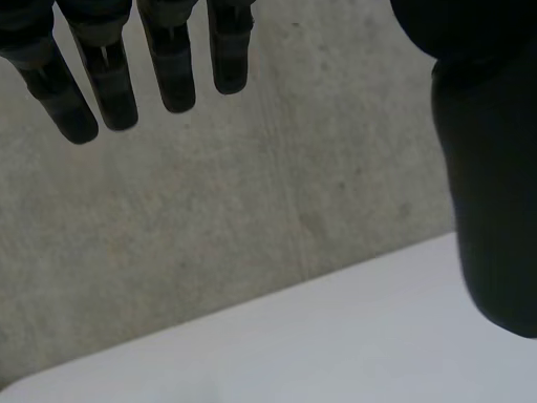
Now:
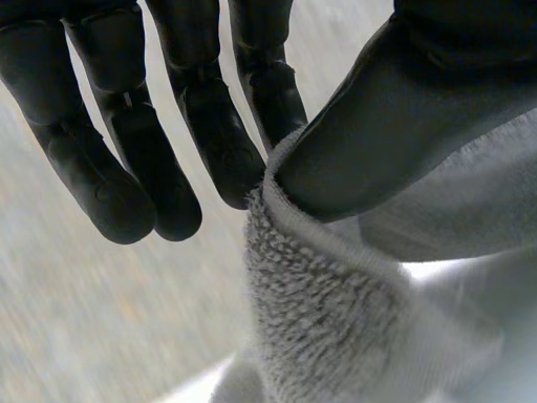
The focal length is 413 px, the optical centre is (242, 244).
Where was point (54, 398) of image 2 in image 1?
[29, 319]
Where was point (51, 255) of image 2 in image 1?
[48, 190]
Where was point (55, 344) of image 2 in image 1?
[38, 272]
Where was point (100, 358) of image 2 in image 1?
[78, 293]
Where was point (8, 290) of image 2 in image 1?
[2, 214]
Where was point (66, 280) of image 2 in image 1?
[59, 216]
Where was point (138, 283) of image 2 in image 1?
[126, 233]
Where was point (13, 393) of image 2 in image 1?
out of view
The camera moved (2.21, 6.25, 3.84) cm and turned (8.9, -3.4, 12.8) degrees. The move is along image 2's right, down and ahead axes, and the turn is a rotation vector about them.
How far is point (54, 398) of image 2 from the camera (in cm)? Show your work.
Same point in image 1: (29, 319)
Lens distortion: small
Corrected for the turn = (29, 319) rotated by (-8.9, 3.4, -12.8) degrees = (79, 429)
Shift in y = 429 - 398 = 31 px
Pixels from centre = 429 - 244 = 185 px
Depth = (focal length × move down - pixels from centre × move ahead) / shift = (413 × 6.25 - 185 × 3.84) / 31 = (2581.25 - 710.4) / 31 = 1870.85 / 31 = 60.3 cm
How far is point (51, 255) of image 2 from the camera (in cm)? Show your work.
Same point in image 1: (48, 190)
Lens distortion: small
Corrected for the turn = (48, 190) rotated by (-8.9, 3.4, -12.8) degrees = (77, 295)
Shift in y = 295 - 255 = 40 px
Pixels from centre = 295 - 244 = 51 px
Depth = (focal length × move down - pixels from centre × move ahead) / shift = (413 × 6.25 - 51 × 3.84) / 40 = (2581.25 - 195.84) / 40 = 2385.41 / 40 = 59.6 cm
